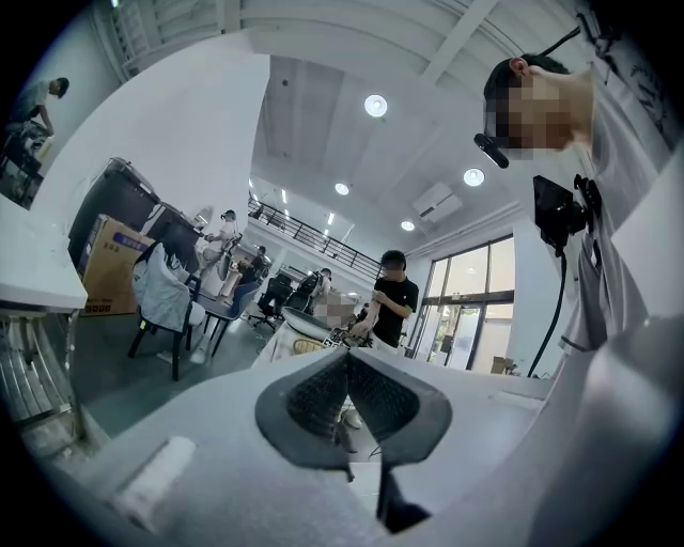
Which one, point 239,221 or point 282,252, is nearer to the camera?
point 239,221

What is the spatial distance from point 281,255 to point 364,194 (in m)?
4.101

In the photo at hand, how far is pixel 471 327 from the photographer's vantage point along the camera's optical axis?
11.580 ft

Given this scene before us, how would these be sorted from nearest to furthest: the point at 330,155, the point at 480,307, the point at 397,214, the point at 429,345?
the point at 480,307, the point at 429,345, the point at 330,155, the point at 397,214

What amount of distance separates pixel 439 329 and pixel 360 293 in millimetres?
3391

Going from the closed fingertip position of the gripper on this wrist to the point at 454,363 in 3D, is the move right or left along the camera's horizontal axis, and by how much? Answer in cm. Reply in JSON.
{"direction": "right", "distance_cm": 284.7}

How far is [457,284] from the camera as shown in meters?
4.608

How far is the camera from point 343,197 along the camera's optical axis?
6459 millimetres

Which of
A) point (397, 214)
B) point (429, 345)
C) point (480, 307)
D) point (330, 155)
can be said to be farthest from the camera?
point (397, 214)

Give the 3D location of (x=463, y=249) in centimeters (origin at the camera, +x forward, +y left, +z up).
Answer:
(495.0, -414.4, 74.0)

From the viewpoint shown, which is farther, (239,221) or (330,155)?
(330,155)

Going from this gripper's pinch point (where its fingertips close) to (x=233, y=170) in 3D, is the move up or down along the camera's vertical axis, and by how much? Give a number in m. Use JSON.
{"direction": "up", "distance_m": 1.981}

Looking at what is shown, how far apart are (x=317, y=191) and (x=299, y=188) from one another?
2.607 ft

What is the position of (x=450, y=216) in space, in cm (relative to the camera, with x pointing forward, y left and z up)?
(511.0, -379.6, 196.7)

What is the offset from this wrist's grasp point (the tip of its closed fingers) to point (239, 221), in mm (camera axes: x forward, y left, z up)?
(3612, 2797, 1341)

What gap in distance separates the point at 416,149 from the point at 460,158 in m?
1.283

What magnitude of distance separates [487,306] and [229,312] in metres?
5.321

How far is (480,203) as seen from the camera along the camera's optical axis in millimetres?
4092

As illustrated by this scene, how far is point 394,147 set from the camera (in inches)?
161.26

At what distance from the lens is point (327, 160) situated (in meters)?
5.417

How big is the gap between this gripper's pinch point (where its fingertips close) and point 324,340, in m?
0.967

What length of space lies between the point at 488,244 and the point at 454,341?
3185 mm

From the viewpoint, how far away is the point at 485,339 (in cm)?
302.5

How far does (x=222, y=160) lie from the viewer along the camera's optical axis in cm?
201.3

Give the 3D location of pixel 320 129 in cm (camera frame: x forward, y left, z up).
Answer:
(436.5, 86.0, 471.9)

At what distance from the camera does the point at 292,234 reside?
252.54 inches

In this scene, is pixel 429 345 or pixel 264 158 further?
pixel 264 158
